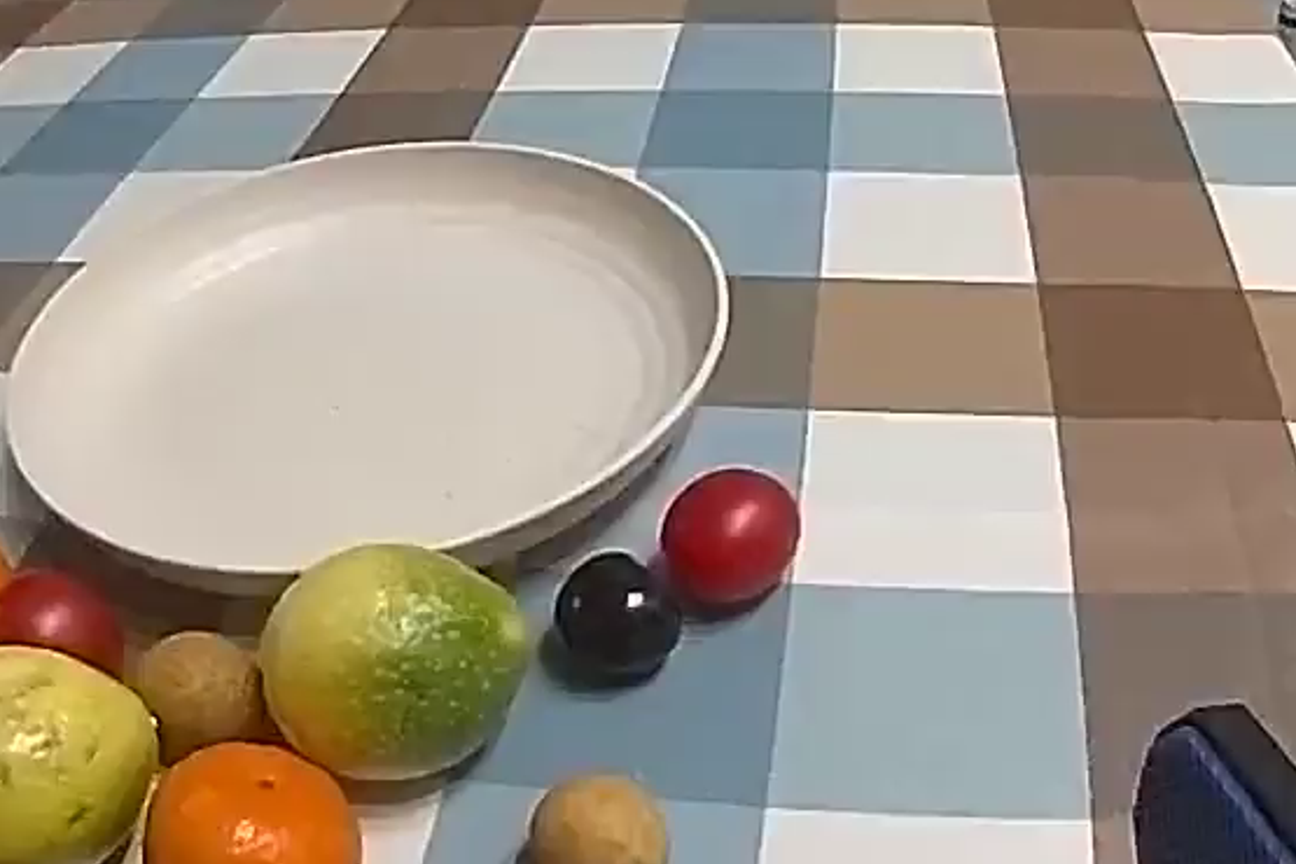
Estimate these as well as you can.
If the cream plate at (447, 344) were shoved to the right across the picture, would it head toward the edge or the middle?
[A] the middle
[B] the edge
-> [A] the middle
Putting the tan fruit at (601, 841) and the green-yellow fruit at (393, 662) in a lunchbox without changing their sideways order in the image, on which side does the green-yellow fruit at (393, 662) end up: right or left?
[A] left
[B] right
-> [A] left
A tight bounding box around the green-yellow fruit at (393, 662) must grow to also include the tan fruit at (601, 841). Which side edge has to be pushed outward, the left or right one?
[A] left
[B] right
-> [B] right
